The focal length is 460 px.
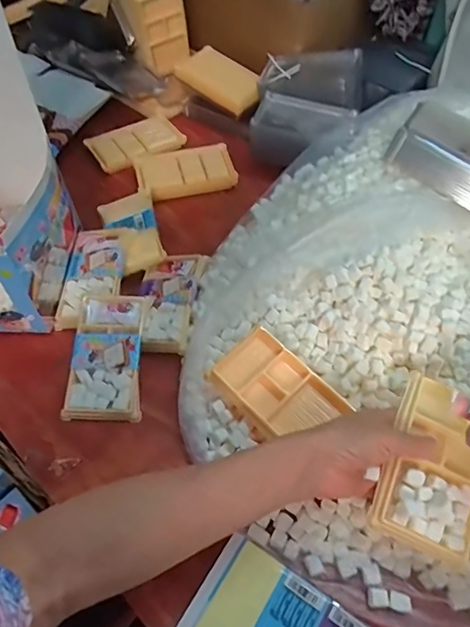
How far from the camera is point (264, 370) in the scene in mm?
438

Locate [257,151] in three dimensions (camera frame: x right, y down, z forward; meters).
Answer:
(0.032, -0.233, 0.661)

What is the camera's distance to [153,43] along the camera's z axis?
752 mm

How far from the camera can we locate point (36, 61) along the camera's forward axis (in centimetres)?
86.0

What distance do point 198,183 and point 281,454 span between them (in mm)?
446

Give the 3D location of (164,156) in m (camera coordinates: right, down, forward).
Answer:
(-0.107, -0.239, 0.700)

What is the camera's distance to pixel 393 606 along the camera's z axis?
1.196 ft

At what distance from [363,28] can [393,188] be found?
40.4 centimetres

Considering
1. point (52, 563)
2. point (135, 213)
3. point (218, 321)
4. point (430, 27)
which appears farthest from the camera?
point (430, 27)

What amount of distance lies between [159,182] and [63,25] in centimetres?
51.1

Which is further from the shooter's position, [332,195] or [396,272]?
[332,195]

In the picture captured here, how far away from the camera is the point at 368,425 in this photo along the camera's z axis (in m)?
0.360

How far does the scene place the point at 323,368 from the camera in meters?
0.460

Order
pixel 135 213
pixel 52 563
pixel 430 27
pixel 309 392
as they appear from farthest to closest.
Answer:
pixel 430 27
pixel 135 213
pixel 309 392
pixel 52 563

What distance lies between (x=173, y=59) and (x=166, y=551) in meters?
0.769

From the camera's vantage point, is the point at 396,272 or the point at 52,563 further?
the point at 396,272

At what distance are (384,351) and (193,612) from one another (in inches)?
11.26

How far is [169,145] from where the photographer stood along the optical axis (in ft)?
2.343

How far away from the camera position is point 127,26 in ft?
2.483

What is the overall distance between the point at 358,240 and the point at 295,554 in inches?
12.08

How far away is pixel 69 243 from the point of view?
55.8cm

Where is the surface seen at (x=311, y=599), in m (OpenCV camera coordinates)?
(0.061, 0.229, 0.367)

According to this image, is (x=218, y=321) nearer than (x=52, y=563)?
No
